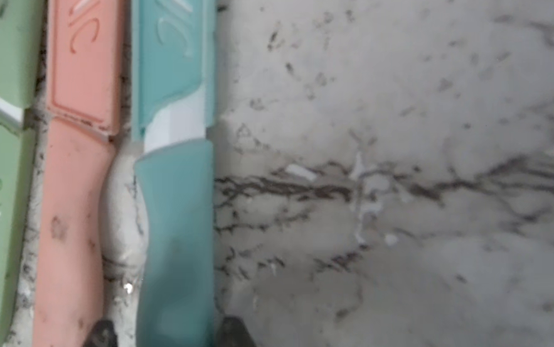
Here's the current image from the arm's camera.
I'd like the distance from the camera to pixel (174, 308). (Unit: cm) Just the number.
9.5

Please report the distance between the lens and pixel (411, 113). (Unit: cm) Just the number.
9.6

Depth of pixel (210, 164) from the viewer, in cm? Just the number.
9.7

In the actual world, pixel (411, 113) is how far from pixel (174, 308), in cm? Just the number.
6.3

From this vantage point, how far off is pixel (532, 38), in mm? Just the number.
92

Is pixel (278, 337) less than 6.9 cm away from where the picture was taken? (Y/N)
N

